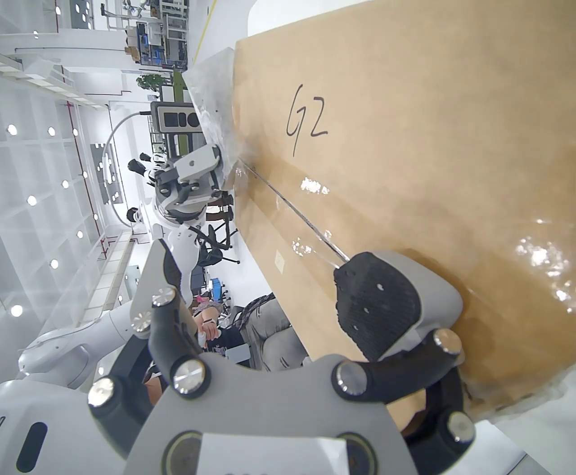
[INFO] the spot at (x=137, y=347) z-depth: 7.3 centimeters
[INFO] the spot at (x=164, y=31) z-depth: 482.8 centimeters
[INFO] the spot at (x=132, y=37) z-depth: 479.7 centimeters
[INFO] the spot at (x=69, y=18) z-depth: 438.0 centimeters
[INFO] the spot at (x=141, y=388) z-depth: 6.9 centimeters
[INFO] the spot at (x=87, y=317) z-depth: 580.5 centimeters
